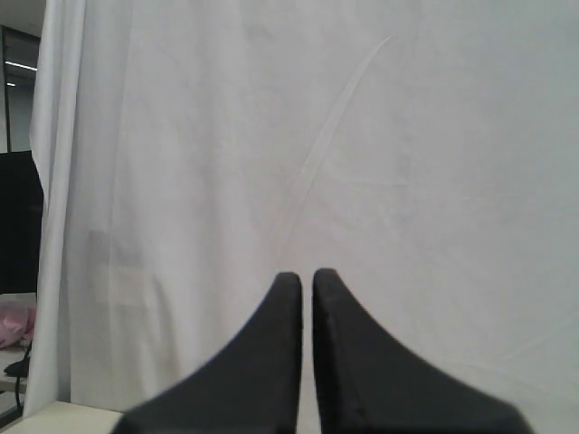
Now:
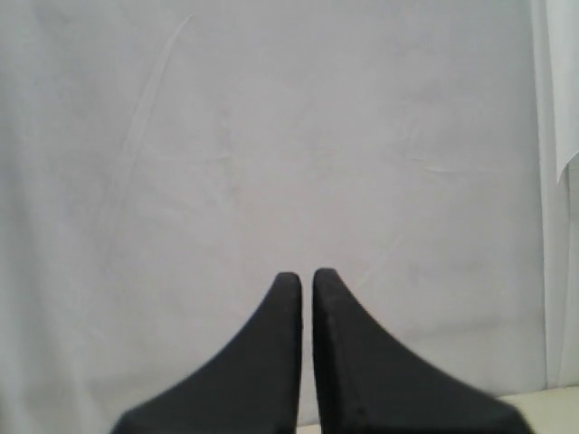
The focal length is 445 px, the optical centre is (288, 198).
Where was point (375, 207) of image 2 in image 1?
[568, 264]
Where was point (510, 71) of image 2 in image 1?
out of view
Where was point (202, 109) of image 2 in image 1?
[385, 133]
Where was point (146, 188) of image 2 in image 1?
[320, 203]
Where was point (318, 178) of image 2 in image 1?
[503, 221]
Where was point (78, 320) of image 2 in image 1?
[247, 310]
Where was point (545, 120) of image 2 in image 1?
out of view
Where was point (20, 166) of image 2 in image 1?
[217, 167]
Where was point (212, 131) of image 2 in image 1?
[392, 156]
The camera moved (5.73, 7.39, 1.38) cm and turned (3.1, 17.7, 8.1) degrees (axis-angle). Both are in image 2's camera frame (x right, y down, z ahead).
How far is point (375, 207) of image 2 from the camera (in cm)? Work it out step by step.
Match in image 1: (568, 264)
Lens distortion: small
Without the rotation = (568, 264) rotated by (-3.1, -17.7, -8.1) degrees = (411, 252)
Parallax in y = 252 - 207 = 45 px
Pixels from centre = 252 - 198 = 54 px
Depth = (focal length × move down - pixels from centre × move ahead) / parallax = (445 × 7.39 - 54 × 1.38) / 45 = (3288.55 - 74.52) / 45 = 3214.03 / 45 = 71.4 cm
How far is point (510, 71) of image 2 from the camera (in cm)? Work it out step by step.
Match in image 1: out of view, so can't triangulate
Depth by eye ≈ 67.0 cm
